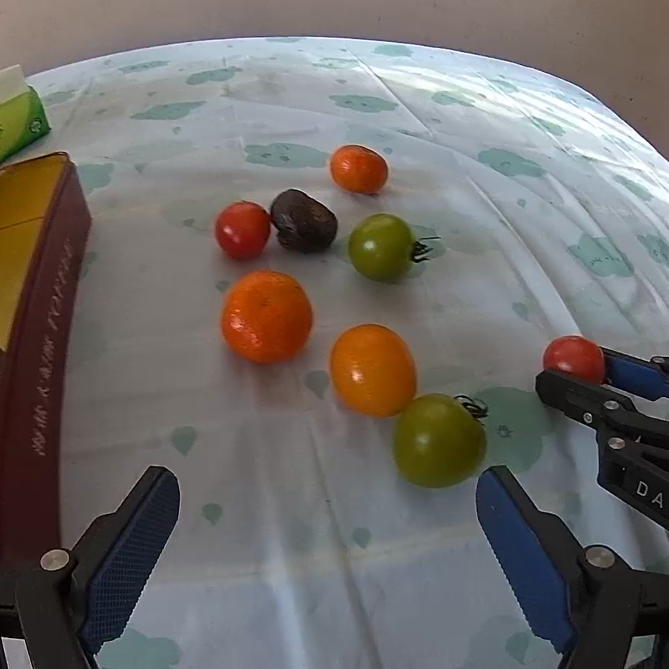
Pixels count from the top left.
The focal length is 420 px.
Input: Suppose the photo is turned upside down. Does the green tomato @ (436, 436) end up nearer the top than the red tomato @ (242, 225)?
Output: Yes.
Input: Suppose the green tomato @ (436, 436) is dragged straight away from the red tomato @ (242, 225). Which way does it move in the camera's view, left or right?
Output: Right.
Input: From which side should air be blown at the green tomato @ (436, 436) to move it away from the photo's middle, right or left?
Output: Left.
